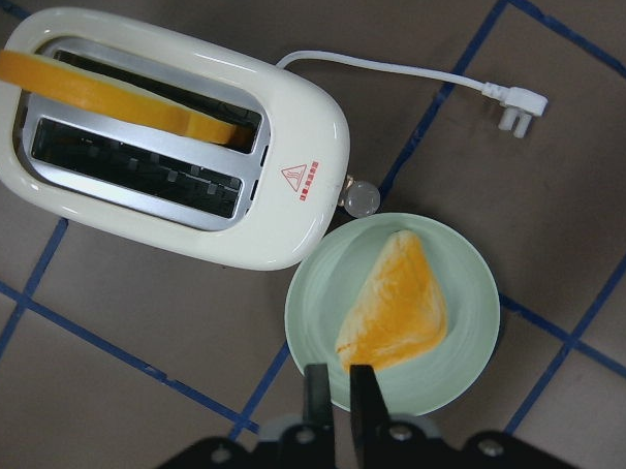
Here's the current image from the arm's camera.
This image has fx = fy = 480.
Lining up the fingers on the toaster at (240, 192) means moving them 5.1 centimeters to the left and 6.0 centimeters up.
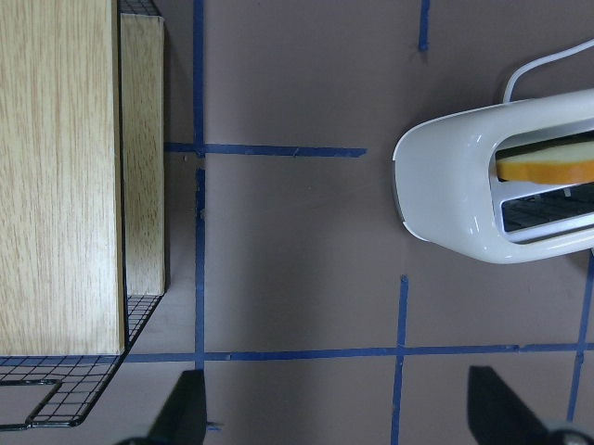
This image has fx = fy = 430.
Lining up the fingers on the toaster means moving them 11.3 centimeters to the right and 5.2 centimeters up.
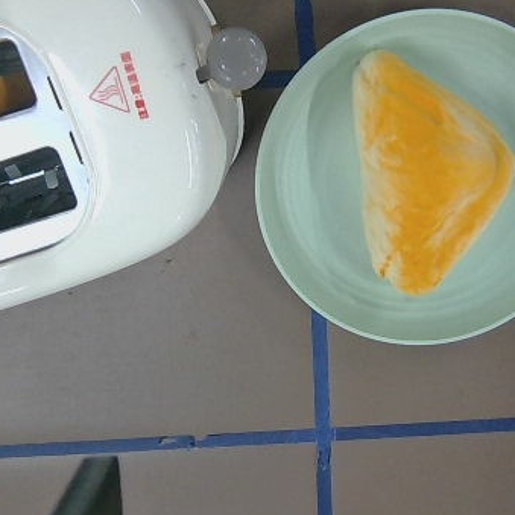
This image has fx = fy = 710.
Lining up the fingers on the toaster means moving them 11.0 centimeters to the left and 8.0 centimeters up.
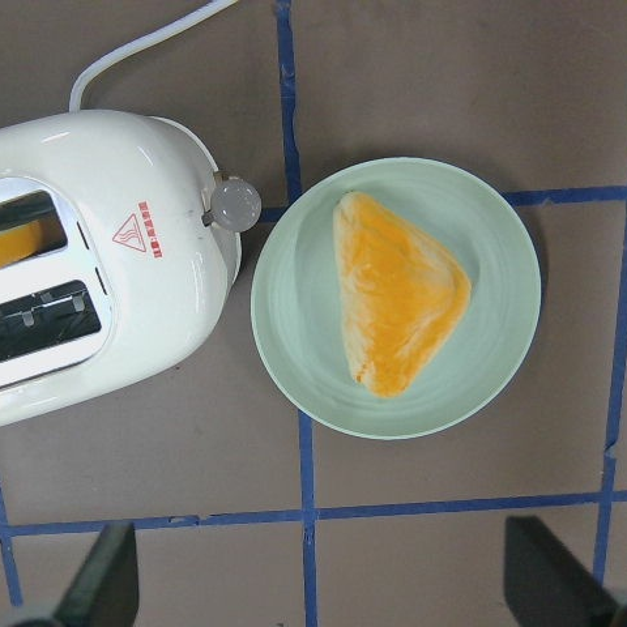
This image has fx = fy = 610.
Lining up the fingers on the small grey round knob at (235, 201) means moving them 2.9 centimeters to the left and 9.5 centimeters up.
